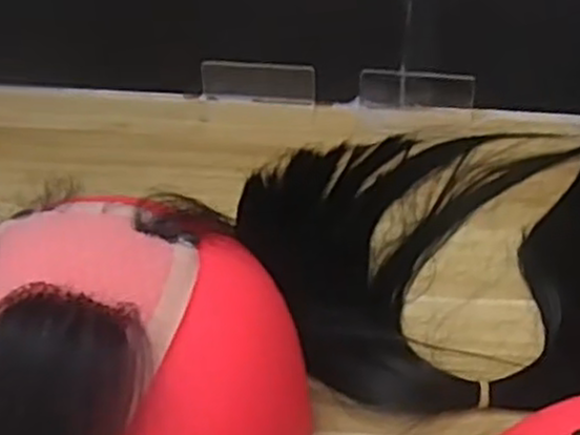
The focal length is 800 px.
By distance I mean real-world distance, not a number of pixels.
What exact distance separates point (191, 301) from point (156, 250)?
25 millimetres

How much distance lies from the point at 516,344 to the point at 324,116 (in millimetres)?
230

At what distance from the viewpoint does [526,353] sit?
1.314ft

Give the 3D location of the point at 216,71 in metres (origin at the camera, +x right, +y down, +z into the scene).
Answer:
(-0.051, -0.104, 0.575)

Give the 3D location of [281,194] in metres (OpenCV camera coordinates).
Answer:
(-0.005, -0.014, 0.508)

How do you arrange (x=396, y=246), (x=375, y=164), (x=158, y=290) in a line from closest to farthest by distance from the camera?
(x=158, y=290) < (x=396, y=246) < (x=375, y=164)

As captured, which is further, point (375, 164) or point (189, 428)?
point (375, 164)

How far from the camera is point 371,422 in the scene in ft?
1.231

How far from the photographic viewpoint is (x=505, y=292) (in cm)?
43.8

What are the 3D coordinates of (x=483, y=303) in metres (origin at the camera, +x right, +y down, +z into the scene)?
(0.107, 0.047, 0.433)

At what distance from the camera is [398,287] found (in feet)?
1.461

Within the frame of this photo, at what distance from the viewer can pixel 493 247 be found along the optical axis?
466mm

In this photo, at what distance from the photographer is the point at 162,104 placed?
590 millimetres

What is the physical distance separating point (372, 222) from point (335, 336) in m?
0.098

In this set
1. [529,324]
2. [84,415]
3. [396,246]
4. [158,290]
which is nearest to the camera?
[84,415]

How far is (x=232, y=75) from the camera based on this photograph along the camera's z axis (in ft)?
1.891

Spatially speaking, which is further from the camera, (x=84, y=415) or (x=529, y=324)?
(x=529, y=324)

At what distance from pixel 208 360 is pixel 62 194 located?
95mm

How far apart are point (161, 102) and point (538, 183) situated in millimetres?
275

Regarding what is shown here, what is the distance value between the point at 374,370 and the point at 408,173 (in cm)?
16.7

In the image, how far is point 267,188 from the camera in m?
0.512

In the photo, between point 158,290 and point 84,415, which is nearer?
point 84,415

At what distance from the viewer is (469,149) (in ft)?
1.768
